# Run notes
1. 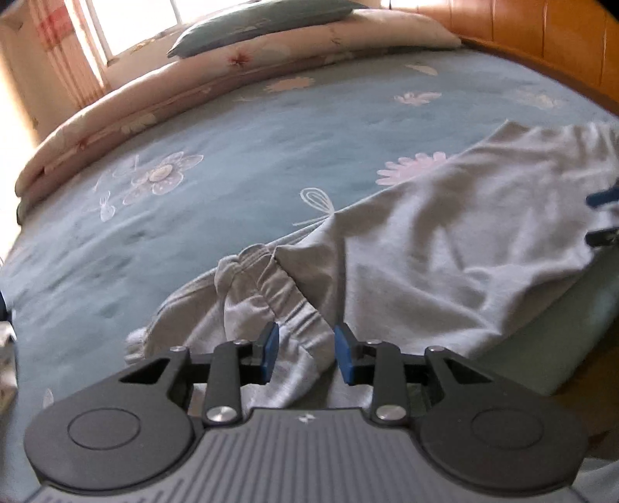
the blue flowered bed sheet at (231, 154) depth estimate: 18.3 inches
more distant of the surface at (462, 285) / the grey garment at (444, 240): the grey garment at (444, 240)
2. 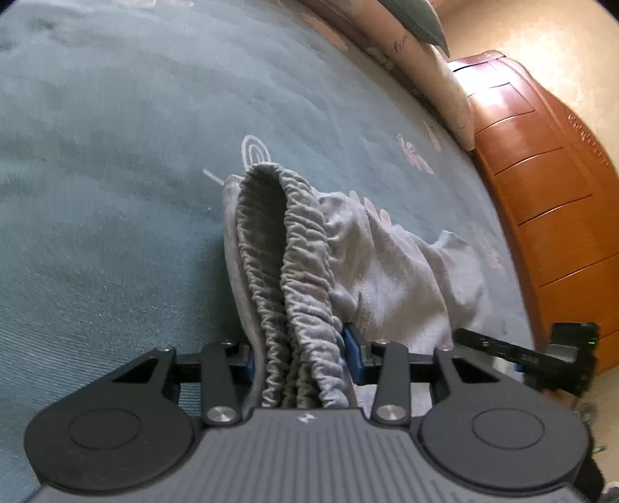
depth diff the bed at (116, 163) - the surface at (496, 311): -14.5 inches
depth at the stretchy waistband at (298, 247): 4.8 inches
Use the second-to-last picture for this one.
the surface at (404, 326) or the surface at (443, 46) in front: the surface at (404, 326)
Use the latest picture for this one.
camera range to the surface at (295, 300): 4.6 inches
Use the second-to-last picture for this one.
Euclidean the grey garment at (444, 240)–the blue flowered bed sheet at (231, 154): 14.7 inches
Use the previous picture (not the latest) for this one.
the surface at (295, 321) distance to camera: 8.0 inches
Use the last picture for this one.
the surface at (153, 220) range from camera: 5.6 inches
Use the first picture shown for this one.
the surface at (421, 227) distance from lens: 10.5 inches
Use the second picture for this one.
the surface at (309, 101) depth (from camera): 12.5 inches
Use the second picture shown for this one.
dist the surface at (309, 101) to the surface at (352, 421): 13.7 inches
